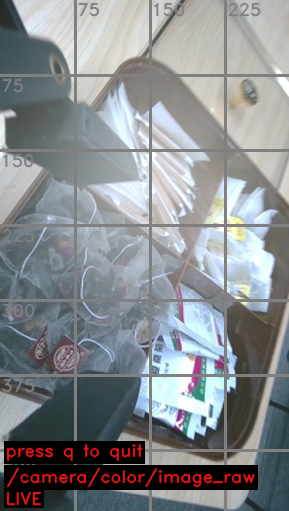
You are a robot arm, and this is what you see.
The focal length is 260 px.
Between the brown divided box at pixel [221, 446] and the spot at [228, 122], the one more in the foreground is the brown divided box at pixel [221, 446].
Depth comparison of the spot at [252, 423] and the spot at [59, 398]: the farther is the spot at [252, 423].
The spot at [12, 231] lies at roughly 14.8 cm from the camera.
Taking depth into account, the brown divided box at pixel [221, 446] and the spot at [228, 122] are 36.0 cm apart.
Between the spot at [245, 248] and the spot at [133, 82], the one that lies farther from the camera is the spot at [245, 248].
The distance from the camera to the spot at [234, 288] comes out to 23.9 cm.
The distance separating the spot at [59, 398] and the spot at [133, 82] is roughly 23.1 cm.
